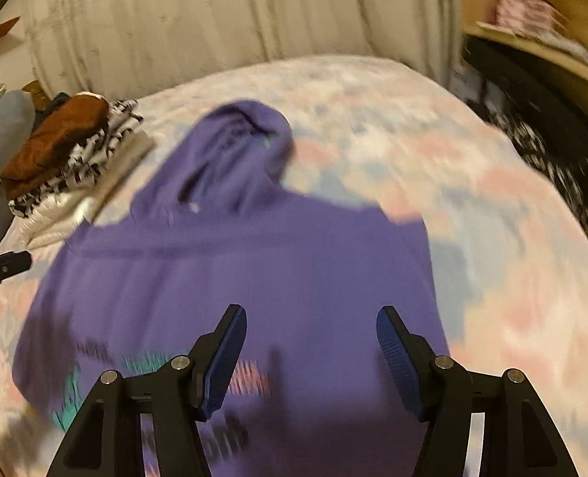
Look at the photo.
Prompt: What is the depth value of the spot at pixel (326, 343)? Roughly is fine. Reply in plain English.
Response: Around 8 inches.

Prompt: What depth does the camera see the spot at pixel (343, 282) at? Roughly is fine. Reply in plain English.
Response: About 9 inches from the camera.

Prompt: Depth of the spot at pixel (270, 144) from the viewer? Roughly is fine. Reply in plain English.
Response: Roughly 16 inches from the viewpoint.

